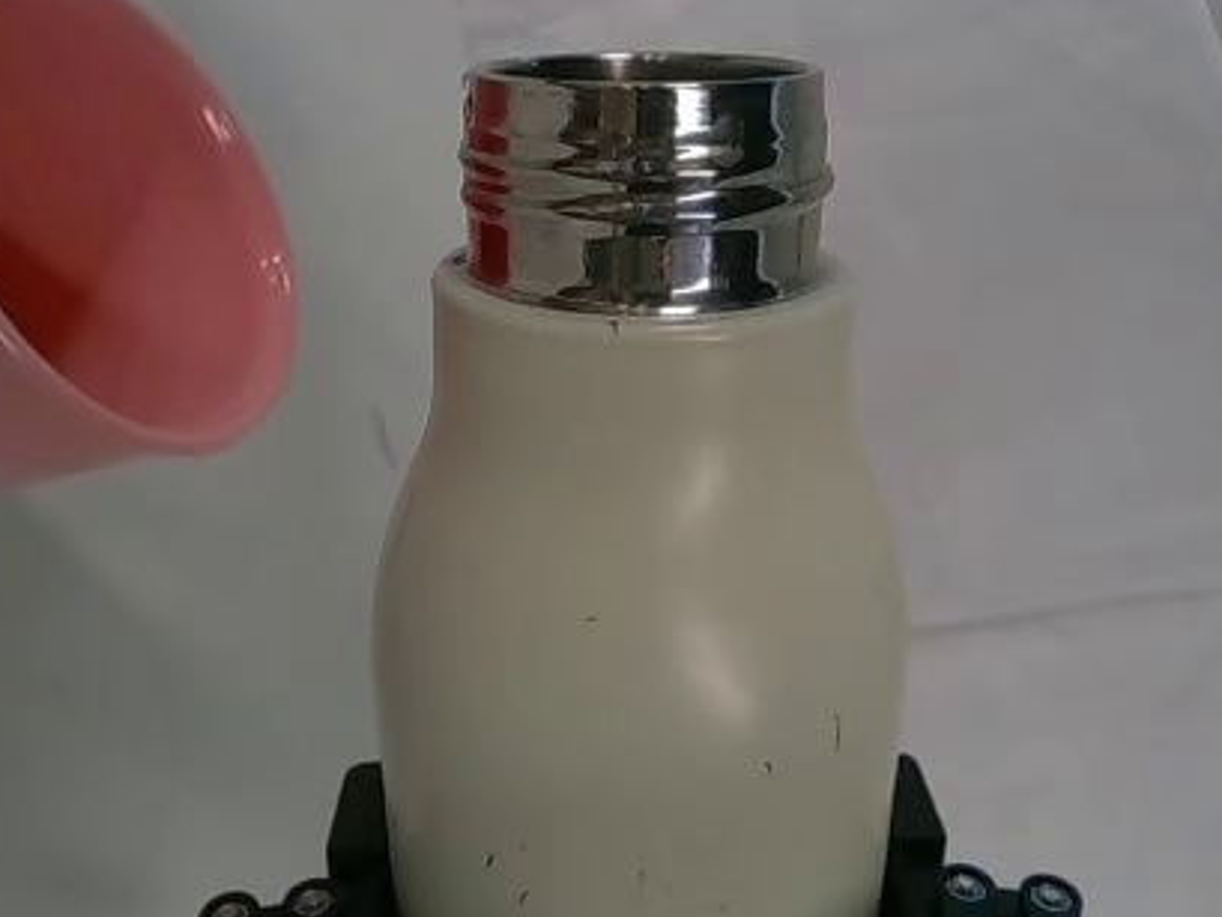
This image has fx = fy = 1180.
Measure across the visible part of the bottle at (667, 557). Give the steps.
Physical size ≈ 6.2 cm
Opposite edges: (381, 572), (891, 546)
Apparent size = sqrt((891 - 381)^2 + (572 - 546)^2) = 511 px
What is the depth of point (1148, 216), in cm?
50.0
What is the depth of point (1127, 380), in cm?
49.8
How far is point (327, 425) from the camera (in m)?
0.34
